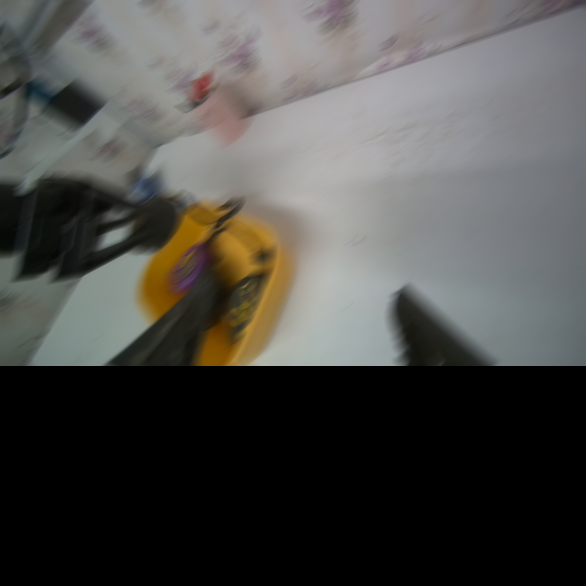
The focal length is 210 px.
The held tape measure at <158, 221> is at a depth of 22.8 cm.
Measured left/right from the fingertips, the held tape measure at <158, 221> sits 15.3 cm to the left.
